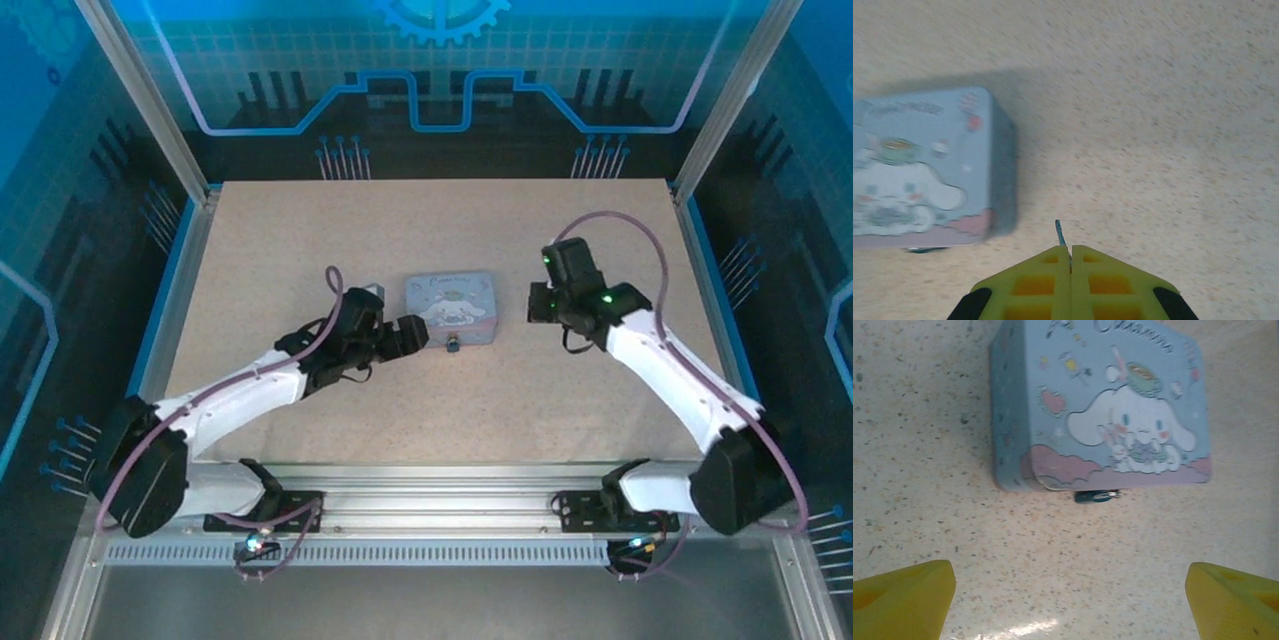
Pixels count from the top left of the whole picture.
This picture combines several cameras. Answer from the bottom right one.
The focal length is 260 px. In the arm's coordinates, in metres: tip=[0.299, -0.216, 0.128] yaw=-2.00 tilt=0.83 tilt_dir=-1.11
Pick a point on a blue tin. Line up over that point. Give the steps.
Blue tin: pixel (1119, 433)
Going straight down, the gripper lands at: (979, 544)
Gap right in the picture ≈ 0.066 m
Gap up in the picture ≈ 0.075 m
Picture right, in the arm's axes = (cos(yaw), sin(yaw)) = (cos(-2.00), sin(-2.00)) = (-0.416, -0.909)
Picture up, in the arm's axes = (-sin(yaw), cos(yaw)) = (0.909, -0.416)
Move = gap right * picture right + gap up * picture up = 0.066 * (-0.416, -0.909) + 0.075 * (0.909, -0.416) = (0.041, -0.091) m
Goal = tip + move = (0.299, -0.216) + (0.041, -0.091) = (0.340, -0.307) m
Distance to move = sqrt(0.041^2 + (-0.091)^2) = 0.100 m
Lined up to begin with (within 0.02 m)? 0.100 >= 0.02, so no
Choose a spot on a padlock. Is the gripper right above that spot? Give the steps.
Padlock: pixel (1096, 495)
Going straight down, the gripper lands at: (979, 544)
Gap right in the picture ≈ 0.084 m
Gap up in the picture ≈ 0.038 m
Picture right, in the arm's axes = (cos(yaw), sin(yaw)) = (cos(-2.00), sin(-2.00)) = (-0.416, -0.909)
Picture up, in the arm's axes = (-sin(yaw), cos(yaw)) = (0.909, -0.416)
Move = gap right * picture right + gap up * picture up = 0.084 * (-0.416, -0.909) + 0.038 * (0.909, -0.416) = (0.000, -0.092) m
Goal = tip + move = (0.299, -0.216) + (0.000, -0.092) = (0.299, -0.308) m
Distance to move = sqrt(0.000^2 + (-0.092)^2) = 0.092 m
Lined up (within 0.02 m)? 0.092 >= 0.02, so no
